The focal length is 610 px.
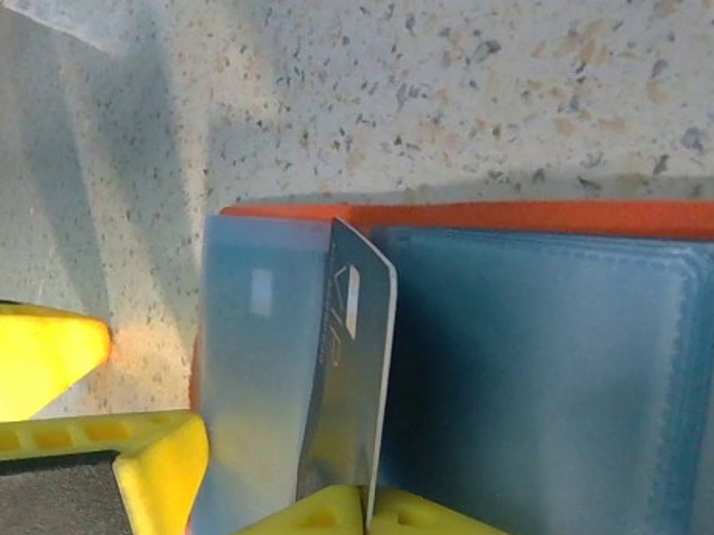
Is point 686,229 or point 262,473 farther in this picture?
point 262,473

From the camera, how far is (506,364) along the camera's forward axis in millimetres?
90

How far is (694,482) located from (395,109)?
0.282 feet

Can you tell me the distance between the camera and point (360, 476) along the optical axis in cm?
8.6

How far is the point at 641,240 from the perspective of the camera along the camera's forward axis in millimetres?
81

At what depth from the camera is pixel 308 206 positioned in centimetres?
14.6

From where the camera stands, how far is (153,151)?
0.728 ft

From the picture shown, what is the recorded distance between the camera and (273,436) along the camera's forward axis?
0.142 metres

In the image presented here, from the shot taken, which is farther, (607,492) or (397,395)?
(397,395)

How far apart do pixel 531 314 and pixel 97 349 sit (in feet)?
0.640

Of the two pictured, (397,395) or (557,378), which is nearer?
(557,378)

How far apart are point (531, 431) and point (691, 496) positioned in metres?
0.022

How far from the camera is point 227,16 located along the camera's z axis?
186mm

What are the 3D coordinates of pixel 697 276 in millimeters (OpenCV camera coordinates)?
(41, 1, 73)

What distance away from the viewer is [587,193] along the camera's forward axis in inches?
3.62

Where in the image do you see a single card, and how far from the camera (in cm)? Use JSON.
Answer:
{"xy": [353, 369], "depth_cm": 9.6}

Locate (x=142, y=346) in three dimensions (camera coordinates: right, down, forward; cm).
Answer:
(-7.6, 2.8, 21.5)

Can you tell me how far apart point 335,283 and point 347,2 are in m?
0.069
